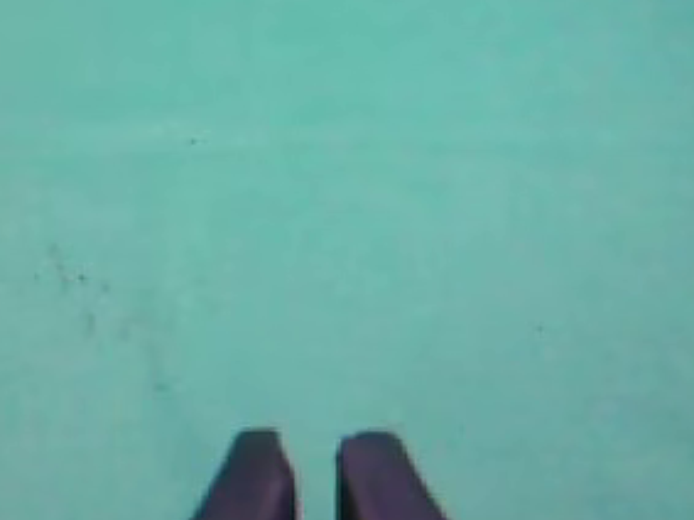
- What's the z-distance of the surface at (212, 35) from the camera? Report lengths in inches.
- approximately 17.2 inches
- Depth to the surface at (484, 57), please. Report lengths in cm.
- approximately 41.8 centimeters
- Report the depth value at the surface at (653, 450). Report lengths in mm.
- approximately 292 millimeters
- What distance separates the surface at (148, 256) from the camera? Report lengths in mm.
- approximately 347 millimeters
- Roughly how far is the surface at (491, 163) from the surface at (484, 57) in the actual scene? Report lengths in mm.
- approximately 60 millimeters
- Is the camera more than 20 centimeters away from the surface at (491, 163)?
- yes
